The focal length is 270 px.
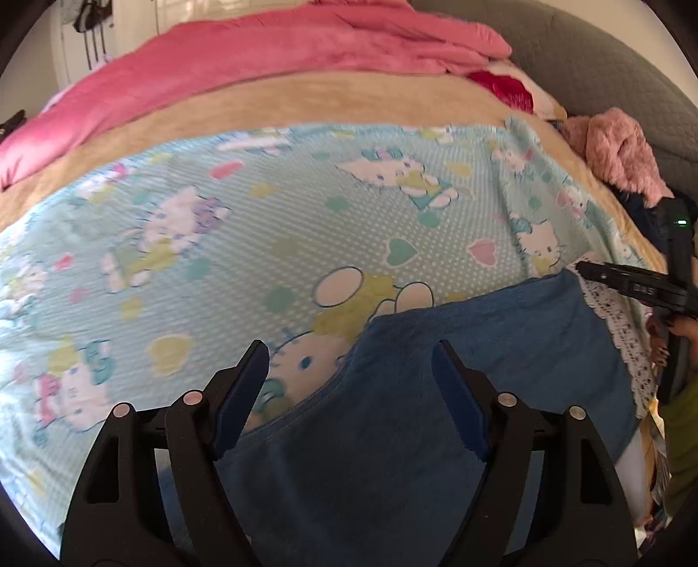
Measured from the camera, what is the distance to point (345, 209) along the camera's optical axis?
228 millimetres

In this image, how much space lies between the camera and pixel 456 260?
21.3cm

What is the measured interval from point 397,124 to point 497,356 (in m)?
0.31

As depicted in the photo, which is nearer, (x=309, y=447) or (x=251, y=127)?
(x=309, y=447)

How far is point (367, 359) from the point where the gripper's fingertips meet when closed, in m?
0.02

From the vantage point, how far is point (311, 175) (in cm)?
24.7

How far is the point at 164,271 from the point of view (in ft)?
0.57

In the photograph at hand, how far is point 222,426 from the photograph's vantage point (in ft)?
0.21

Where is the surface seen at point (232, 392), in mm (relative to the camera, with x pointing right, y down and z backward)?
(-38, 37, -76)

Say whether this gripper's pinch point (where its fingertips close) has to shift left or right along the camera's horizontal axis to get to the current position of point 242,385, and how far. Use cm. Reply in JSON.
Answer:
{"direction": "left", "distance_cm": 3.6}

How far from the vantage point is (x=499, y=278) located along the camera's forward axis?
8.17 inches

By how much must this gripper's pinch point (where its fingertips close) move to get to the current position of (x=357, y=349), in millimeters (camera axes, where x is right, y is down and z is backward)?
(5, 4, -15)

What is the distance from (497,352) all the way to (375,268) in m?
0.11

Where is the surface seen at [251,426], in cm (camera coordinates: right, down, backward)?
(-5.6, 8.5, -13.0)

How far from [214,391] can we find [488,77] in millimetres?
1134

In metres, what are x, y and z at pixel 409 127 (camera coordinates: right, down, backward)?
(0.083, -0.207, -0.320)

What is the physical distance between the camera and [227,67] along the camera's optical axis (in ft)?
1.27

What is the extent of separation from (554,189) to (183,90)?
2.259ft

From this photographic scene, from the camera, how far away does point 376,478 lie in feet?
0.36

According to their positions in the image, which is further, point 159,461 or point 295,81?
point 295,81

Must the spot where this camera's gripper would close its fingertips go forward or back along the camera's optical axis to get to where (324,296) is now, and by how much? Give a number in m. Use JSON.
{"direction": "forward", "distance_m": 0.049}

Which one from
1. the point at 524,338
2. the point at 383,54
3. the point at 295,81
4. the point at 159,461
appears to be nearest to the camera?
the point at 159,461

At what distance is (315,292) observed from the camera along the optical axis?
0.18 m

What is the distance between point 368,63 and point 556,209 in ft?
1.95

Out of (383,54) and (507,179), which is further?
(383,54)

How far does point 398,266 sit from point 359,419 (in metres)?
0.12

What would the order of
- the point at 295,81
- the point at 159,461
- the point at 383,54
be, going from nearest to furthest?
1. the point at 159,461
2. the point at 295,81
3. the point at 383,54
